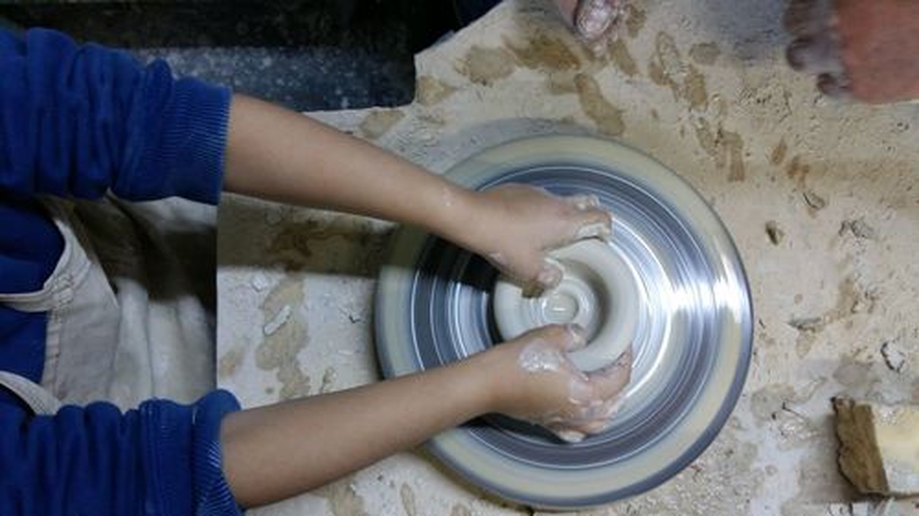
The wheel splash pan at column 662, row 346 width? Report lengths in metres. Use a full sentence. From the image, the width of the wheel splash pan at column 662, row 346 is estimated at 0.313 m.
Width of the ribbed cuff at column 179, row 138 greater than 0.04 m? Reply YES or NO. YES
